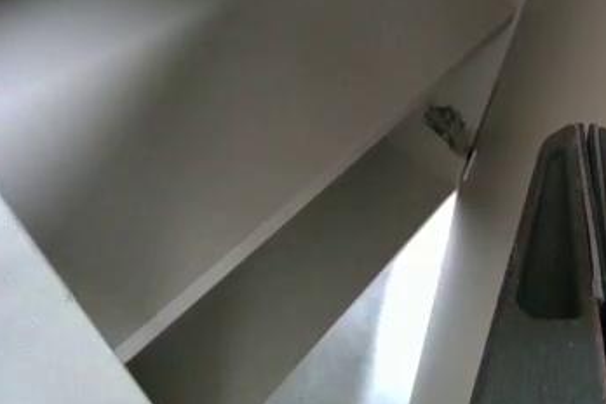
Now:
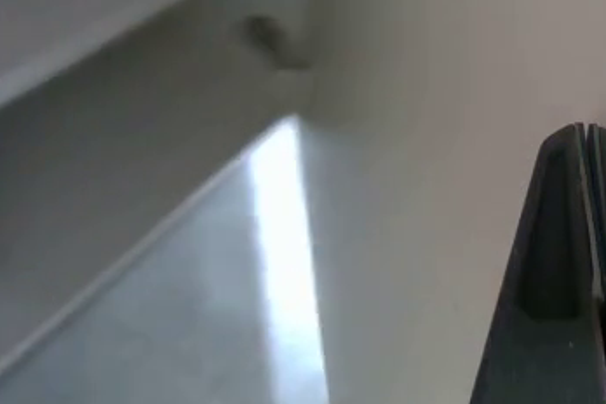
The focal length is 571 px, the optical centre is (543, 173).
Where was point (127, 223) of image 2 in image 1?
[328, 295]
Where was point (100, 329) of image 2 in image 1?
[290, 398]
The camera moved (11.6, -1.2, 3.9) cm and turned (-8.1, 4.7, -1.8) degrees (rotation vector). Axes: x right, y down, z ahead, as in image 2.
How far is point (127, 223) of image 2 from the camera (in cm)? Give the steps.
Same point in image 1: (328, 295)
Lens distortion: small
Corrected for the turn = (328, 295) rotated by (8.1, -4.7, 1.8) degrees = (275, 208)
Disparity in x = 275 - 127 = 148 px
Pixels from centre = 275 - 543 = -268 px
Depth = (focal length * move right - pixels from centre * move ahead) / disparity = (571 * 11.6 - (-268) * 3.9) / 148 = (6623.6 - (-1045.2)) / 148 = 7668.8 / 148 = 51.8 cm
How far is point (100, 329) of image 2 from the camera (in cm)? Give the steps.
Same point in image 1: (290, 398)
Lens distortion: too large to triangulate
Depth: about 54.8 cm
